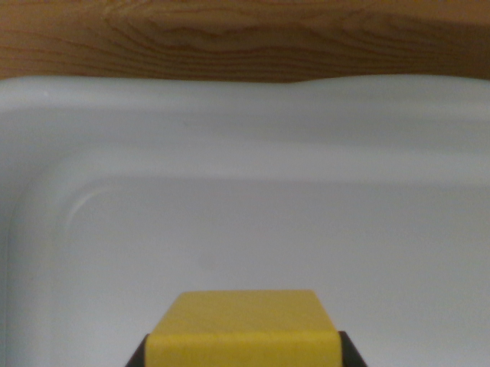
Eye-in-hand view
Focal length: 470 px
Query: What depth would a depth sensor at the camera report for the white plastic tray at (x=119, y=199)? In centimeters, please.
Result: It's roughly 37.0 cm from the lens.
